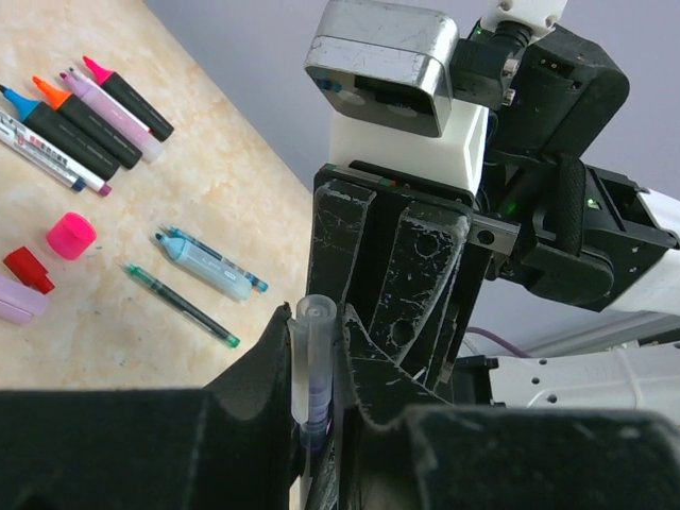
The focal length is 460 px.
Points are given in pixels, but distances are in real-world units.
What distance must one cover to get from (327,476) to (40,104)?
34.9 cm

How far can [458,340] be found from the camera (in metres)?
0.20

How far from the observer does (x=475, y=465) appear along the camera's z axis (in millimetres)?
33

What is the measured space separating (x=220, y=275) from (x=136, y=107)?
180 millimetres

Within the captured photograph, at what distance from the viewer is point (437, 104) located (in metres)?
0.14

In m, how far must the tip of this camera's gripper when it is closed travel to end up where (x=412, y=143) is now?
0.07

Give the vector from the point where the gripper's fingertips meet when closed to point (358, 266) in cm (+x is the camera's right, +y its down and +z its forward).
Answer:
(1.4, -1.5, 2.4)

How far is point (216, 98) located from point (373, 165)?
0.44m

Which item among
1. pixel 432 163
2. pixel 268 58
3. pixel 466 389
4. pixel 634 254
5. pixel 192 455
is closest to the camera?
pixel 192 455

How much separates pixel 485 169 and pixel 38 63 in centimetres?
37.7

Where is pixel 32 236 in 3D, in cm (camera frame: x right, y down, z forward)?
(-21.7, -1.3, 31.0)

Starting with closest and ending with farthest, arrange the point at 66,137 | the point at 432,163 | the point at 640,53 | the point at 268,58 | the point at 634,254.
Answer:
the point at 432,163, the point at 634,254, the point at 66,137, the point at 640,53, the point at 268,58

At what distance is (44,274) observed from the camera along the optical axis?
0.29m

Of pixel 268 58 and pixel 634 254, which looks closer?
pixel 634 254

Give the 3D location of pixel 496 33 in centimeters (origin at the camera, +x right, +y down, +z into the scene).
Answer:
(4.7, -6.7, 14.1)

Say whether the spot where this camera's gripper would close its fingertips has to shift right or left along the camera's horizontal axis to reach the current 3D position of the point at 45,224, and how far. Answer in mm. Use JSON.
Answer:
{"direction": "left", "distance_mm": 207}

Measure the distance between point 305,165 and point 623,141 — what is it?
1.317ft

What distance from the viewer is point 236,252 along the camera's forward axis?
1.526 feet

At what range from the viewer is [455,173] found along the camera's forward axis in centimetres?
16.6

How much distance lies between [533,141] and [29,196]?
0.33 metres

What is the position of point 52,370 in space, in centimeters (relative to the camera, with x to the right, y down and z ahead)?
(-18.6, 7.4, 28.5)

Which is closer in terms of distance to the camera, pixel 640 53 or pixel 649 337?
pixel 640 53

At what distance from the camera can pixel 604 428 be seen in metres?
0.03

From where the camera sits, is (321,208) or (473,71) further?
(321,208)

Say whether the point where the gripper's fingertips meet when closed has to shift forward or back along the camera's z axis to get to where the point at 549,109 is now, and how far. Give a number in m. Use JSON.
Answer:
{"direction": "forward", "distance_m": 0.054}

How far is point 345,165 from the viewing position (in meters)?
0.18

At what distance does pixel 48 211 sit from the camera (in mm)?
327
